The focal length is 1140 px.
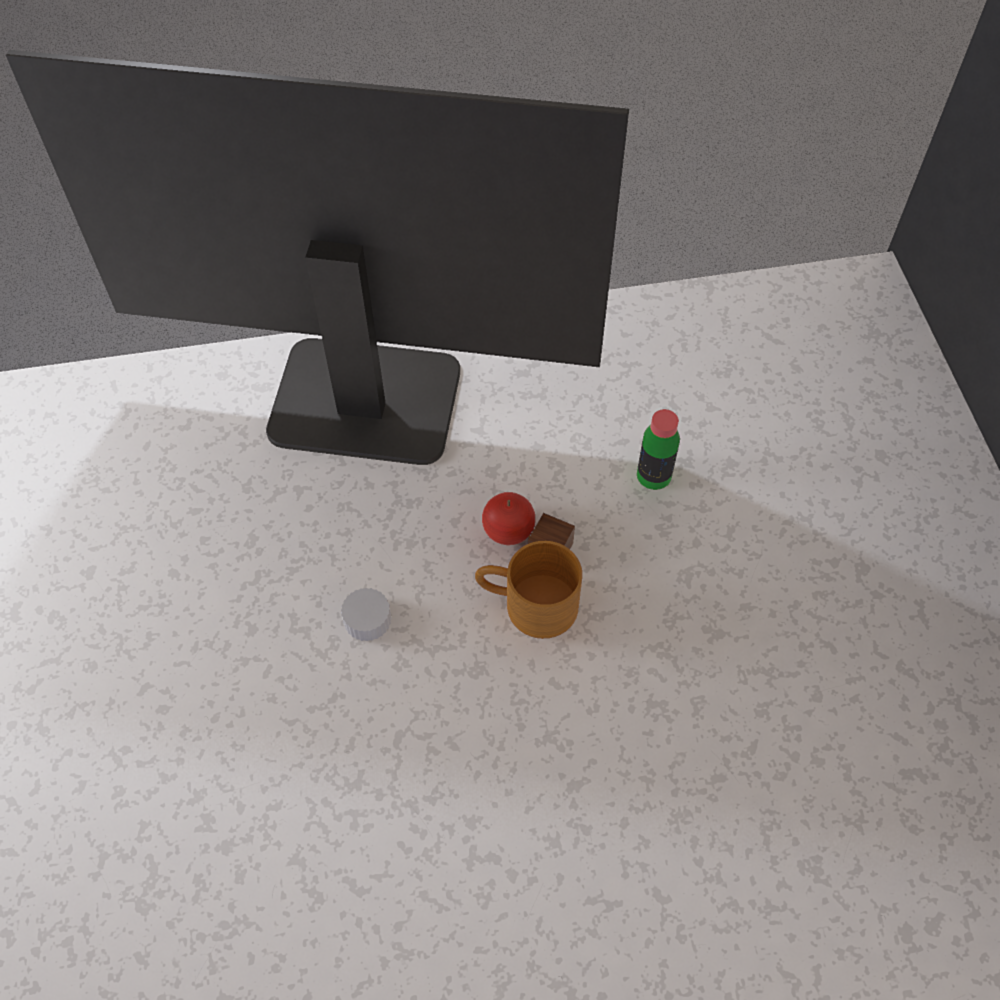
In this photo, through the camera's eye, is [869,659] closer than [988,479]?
Yes

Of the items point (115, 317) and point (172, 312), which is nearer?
point (172, 312)

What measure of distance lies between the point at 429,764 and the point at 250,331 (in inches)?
63.39

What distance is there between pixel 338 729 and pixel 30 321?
1770 millimetres

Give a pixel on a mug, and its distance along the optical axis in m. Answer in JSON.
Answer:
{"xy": [539, 583], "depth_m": 1.284}

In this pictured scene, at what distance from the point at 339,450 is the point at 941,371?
76.1cm

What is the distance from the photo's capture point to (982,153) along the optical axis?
1.30 metres

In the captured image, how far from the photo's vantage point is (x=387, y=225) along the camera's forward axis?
3.790 feet

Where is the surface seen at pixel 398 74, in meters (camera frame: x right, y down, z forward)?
(-0.269, -1.129, 3.037)

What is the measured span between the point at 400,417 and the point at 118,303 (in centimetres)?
35.2

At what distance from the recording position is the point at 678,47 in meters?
3.09

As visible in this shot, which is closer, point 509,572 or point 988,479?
point 509,572

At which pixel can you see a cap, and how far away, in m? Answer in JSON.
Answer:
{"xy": [366, 614], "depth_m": 1.242}

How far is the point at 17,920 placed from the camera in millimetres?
1097

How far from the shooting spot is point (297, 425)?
1394 millimetres

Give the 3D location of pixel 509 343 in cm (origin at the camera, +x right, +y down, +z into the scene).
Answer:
(1.1, -17.5, 128.3)

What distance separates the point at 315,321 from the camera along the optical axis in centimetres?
130.0

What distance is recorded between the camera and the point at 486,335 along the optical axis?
1.28 metres

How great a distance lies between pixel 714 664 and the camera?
1236 millimetres
